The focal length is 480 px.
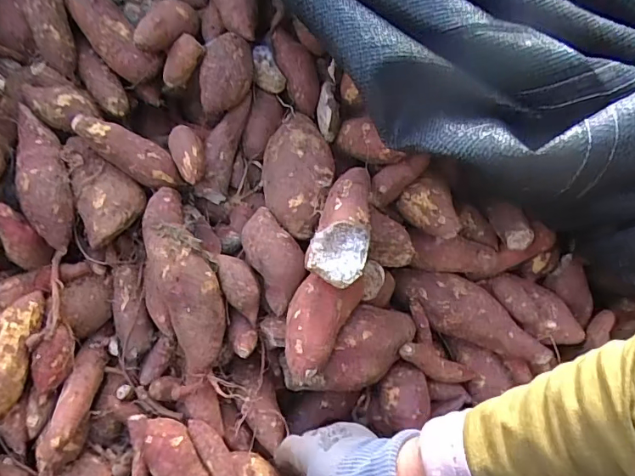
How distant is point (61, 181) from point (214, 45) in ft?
0.742

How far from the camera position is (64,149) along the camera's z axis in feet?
1.669

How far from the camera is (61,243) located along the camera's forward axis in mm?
496

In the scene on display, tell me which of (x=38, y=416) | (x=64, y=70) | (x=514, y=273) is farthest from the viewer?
(x=514, y=273)

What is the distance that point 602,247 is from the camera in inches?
19.98

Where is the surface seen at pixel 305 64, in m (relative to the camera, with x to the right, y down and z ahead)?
(-0.015, -0.212, 0.581)

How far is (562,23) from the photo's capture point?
48.1 cm

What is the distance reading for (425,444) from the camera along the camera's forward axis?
37.7 centimetres

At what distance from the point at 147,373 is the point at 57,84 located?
13.04 inches

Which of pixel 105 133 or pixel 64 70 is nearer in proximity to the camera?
pixel 105 133

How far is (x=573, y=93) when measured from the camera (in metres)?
0.452

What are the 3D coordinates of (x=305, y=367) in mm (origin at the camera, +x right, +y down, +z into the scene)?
(-12, 129, 475)

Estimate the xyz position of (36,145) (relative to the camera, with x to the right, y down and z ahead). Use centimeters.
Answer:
(-29.4, -9.6, 49.8)

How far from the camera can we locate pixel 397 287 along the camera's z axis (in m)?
0.628

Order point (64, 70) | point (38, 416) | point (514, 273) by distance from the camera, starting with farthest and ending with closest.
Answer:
point (514, 273)
point (64, 70)
point (38, 416)

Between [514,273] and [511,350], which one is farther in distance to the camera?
[514,273]

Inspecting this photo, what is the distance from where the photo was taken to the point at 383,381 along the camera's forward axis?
0.568m

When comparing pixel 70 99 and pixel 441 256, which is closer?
pixel 70 99

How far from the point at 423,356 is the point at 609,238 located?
0.772 ft

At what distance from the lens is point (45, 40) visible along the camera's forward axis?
52.8cm

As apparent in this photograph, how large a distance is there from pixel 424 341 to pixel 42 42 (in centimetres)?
56.1

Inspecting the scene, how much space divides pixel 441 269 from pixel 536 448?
0.305 m

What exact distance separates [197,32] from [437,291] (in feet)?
1.408
